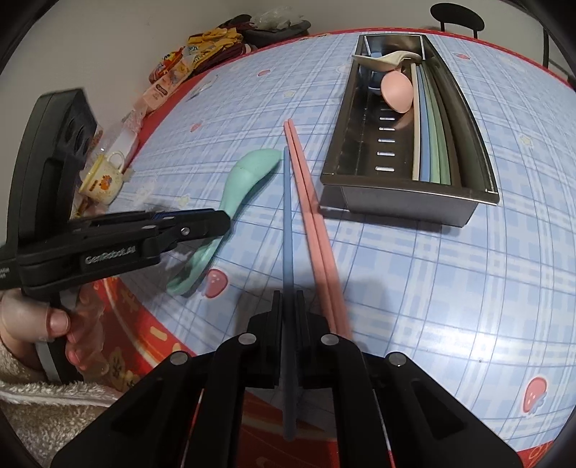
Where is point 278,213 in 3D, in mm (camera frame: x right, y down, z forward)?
(-6, -20, 166)

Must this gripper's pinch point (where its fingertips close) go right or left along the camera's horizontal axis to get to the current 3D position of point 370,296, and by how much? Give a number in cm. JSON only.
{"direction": "right", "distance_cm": 4.6}

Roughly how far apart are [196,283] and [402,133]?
213mm

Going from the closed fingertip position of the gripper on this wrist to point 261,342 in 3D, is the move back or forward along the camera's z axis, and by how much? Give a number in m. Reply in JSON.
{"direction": "back", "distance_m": 0.049}

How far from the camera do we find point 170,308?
17.3 cm

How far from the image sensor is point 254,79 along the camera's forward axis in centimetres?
32.1

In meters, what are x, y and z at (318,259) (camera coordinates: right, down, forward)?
(0.019, 0.012, 0.132)

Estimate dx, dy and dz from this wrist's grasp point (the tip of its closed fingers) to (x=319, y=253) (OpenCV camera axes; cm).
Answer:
(1.9, -2.8, 0.5)

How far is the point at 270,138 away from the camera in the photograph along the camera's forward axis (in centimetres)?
21.2

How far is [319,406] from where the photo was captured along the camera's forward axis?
9.9cm

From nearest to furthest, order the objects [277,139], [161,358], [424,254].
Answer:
1. [424,254]
2. [161,358]
3. [277,139]

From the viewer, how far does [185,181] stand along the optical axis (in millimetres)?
246

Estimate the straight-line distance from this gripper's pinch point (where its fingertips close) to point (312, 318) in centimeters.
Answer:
3.5

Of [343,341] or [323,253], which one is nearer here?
[343,341]

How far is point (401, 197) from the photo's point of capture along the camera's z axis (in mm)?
103

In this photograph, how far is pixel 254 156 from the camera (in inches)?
6.62

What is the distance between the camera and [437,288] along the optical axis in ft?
0.331

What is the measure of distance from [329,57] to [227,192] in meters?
0.301

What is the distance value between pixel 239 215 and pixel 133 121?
2.164 ft

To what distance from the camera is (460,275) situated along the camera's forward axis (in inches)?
3.82

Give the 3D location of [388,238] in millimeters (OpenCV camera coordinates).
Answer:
(62, -1, 125)

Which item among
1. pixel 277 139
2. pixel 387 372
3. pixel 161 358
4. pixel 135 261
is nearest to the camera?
pixel 387 372

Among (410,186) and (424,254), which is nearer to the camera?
(410,186)

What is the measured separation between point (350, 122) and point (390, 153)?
43 millimetres

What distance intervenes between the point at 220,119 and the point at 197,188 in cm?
13.7

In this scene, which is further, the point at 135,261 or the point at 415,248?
the point at 415,248

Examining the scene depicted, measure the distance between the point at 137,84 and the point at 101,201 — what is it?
618mm
